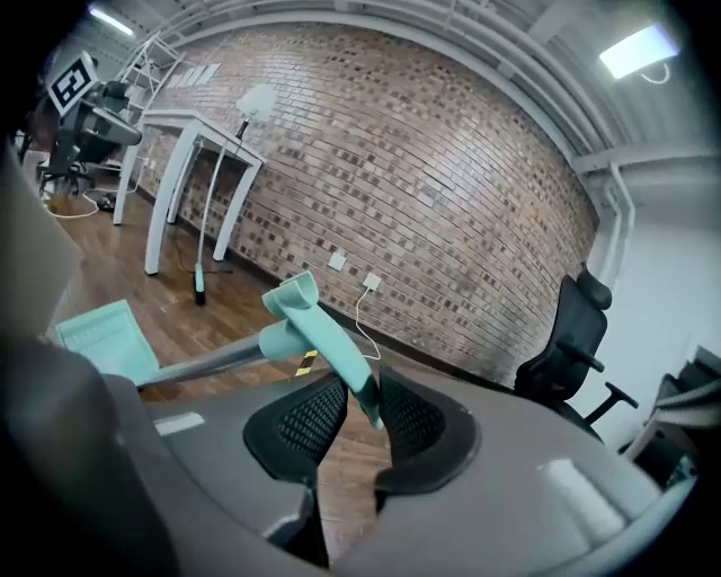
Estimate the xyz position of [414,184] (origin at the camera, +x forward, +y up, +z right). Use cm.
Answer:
(92.7, 61.1, 30.5)

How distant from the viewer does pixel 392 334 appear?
115.7cm

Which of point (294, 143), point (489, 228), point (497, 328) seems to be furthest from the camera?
point (497, 328)

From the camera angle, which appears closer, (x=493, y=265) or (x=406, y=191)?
(x=406, y=191)

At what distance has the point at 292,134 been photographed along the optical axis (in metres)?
0.844

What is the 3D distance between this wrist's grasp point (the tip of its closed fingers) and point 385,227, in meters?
0.981

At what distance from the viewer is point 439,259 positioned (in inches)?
40.72

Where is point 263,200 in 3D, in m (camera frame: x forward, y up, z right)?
(0.947, 0.551, -0.663)

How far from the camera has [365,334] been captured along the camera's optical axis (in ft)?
3.760

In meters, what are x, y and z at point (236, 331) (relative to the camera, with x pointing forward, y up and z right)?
(0.602, -0.203, -0.543)

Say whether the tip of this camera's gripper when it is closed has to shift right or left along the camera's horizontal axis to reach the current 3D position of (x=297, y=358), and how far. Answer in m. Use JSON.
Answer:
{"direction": "left", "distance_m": 0.285}

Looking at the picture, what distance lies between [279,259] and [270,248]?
9.9cm

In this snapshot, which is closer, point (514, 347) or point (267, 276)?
point (267, 276)

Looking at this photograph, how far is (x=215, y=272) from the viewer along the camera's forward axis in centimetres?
84.9

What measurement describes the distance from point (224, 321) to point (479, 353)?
1739 millimetres

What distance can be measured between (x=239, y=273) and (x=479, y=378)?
7.075 ft

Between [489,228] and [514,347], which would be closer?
[489,228]

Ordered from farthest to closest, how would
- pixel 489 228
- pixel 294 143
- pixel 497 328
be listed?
1. pixel 497 328
2. pixel 489 228
3. pixel 294 143

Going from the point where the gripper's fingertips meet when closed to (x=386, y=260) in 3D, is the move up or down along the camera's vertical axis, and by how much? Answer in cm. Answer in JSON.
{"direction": "up", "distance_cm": 19.7}

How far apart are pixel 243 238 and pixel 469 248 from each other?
1.533 metres

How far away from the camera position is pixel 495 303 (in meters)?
1.103

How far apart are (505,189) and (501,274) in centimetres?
61.8

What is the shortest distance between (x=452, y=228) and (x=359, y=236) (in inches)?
23.41

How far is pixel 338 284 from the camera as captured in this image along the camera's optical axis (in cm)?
107.6

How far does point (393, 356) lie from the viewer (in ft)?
3.677

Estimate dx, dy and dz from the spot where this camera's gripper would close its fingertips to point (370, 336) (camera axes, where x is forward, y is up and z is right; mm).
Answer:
(1049, -315, 48)

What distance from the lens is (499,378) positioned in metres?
1.283
